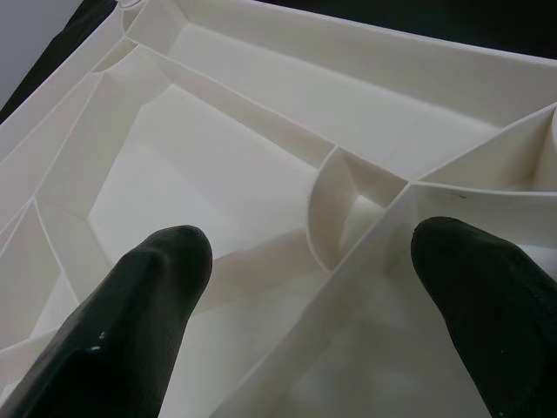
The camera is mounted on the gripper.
[request] Looking at this photo, would you say point (x=104, y=37) is nearer to the camera than point (x=519, y=68)?
[reply] no
[request] Would you say point (x=442, y=63) lies more than 50 mm from where the camera is?
[reply] yes
[request] What is the direct line distance between point (x=370, y=130) and point (x=180, y=307)? Measure in mm.
[reply] 114 mm
[request] Pick the farther one: point (x=401, y=156) or point (x=505, y=335).
[reply] point (x=401, y=156)
